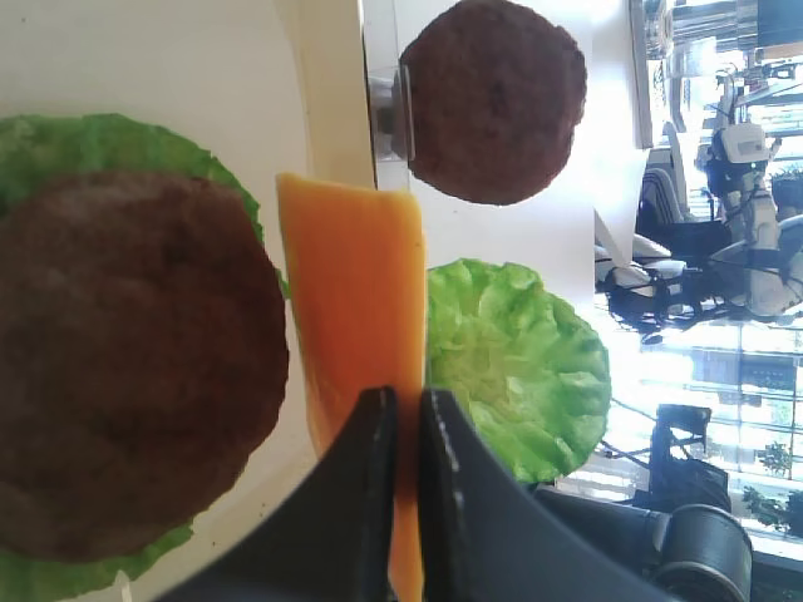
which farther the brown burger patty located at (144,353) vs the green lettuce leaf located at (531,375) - The green lettuce leaf.
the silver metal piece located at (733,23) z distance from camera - 114.6cm.
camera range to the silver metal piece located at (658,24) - 114.7cm.
